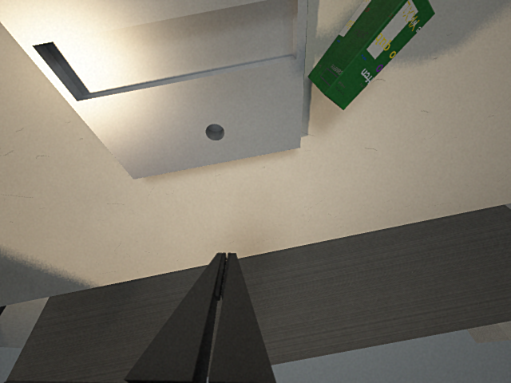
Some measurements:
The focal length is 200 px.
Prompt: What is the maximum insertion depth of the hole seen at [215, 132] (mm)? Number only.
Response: 17

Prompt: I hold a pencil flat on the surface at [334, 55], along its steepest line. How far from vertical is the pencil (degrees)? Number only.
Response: 0

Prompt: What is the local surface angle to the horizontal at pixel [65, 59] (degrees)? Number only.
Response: 0

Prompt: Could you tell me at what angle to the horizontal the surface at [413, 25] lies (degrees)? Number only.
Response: 0

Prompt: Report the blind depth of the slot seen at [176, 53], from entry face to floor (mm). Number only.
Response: 11

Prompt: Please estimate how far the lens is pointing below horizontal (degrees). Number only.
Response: 42

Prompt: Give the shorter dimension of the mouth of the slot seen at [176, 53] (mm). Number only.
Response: 37

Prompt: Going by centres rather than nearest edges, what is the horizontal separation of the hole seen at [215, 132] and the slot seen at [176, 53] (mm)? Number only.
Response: 69

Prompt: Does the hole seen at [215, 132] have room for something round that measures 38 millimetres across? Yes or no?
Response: No

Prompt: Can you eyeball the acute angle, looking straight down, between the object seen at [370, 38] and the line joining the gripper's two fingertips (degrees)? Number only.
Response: 56

